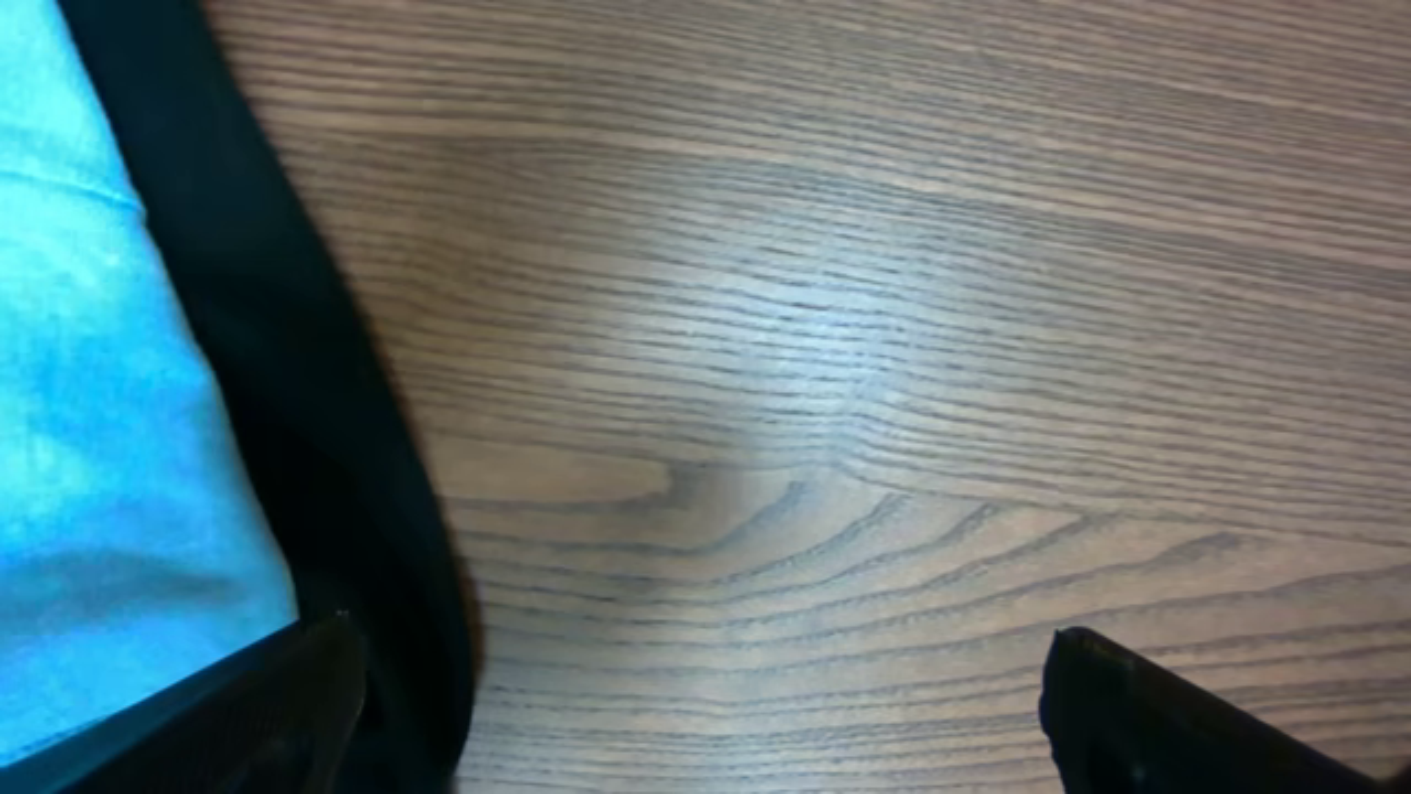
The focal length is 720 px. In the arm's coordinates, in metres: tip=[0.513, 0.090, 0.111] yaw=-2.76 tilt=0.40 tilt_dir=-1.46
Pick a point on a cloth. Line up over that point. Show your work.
Cloth: pixel (144, 574)
Spot straight below the gripper: (660, 487)
Error right in the picture ≈ -0.119 m
Error up in the picture ≈ -0.012 m
Picture right, in the arm's axes = (cos(yaw), sin(yaw)) = (cos(-2.76), sin(-2.76)) = (-0.928, -0.372)
Picture up, in the arm's axes = (-sin(yaw), cos(yaw)) = (0.372, -0.928)
Move = error right × picture right + error up × picture up = -0.119 × (-0.928, -0.372) + (-0.012) × (0.372, -0.928) = (0.106, 0.055) m
Goal = tip + move = (0.513, 0.090) + (0.106, 0.055) = (0.619, 0.145) m
Distance to move = √(0.106² + 0.055²) = 0.119 m
Lined up before the move (within 0.02 m)? 0.119 ≥ 0.02, so no
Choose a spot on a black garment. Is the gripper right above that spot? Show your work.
Black garment: pixel (276, 323)
Spot straight below the gripper: (660, 487)
Error right in the picture ≈ -0.099 m
Error up in the picture ≈ 0.046 m
Picture right, in the arm's axes = (cos(yaw), sin(yaw)) = (cos(-2.76), sin(-2.76)) = (-0.928, -0.372)
Picture up, in the arm's axes = (-sin(yaw), cos(yaw)) = (0.372, -0.928)
Move = error right × picture right + error up × picture up = -0.099 × (-0.928, -0.372) + 0.046 × (0.372, -0.928) = (0.109, -0.006) m
Goal = tip + move = (0.513, 0.090) + (0.109, -0.006) = (0.622, 0.084) m
Distance to move = √(0.109² + (-0.006)²) = 0.109 m
Lined up (within 0.02 m)? 0.109 ≥ 0.02, so no
